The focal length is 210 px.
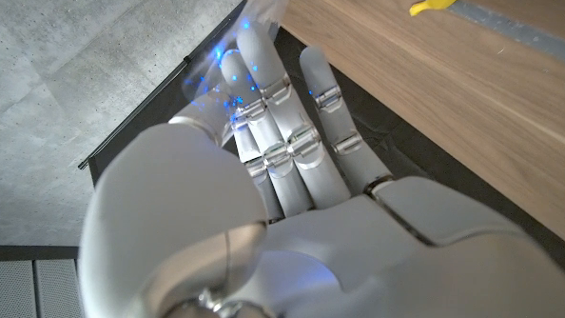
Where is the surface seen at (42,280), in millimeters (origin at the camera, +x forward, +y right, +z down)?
(1009, -1232, 571)

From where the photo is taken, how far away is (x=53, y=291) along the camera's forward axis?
1015 millimetres

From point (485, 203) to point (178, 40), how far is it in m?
1.116

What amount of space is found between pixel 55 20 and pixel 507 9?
42.32 inches

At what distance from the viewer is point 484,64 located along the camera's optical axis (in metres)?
0.337

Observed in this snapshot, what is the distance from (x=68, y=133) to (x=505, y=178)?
4.588ft

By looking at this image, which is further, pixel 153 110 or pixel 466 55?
pixel 153 110

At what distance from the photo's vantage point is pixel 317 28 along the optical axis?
0.601 meters

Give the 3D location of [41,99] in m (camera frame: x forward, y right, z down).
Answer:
(0.718, -0.875, -0.198)

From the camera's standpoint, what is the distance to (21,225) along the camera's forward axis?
0.953 meters

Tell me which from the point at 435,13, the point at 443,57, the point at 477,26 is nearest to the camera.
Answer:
the point at 477,26

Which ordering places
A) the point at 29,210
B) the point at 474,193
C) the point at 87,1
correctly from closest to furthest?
the point at 474,193 → the point at 87,1 → the point at 29,210

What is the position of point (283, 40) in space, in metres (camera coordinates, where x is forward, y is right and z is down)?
(0.762, 0.003, -0.390)

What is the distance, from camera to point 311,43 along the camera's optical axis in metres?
0.676

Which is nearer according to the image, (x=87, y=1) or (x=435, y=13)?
(x=435, y=13)

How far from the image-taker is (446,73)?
1.286ft

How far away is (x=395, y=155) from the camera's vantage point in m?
0.519

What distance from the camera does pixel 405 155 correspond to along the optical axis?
1.687ft

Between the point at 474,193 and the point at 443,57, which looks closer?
the point at 443,57

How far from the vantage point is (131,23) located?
0.755 meters

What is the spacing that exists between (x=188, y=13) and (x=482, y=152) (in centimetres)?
103.7

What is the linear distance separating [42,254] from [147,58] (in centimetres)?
116.2

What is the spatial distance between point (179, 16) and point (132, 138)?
1.609ft
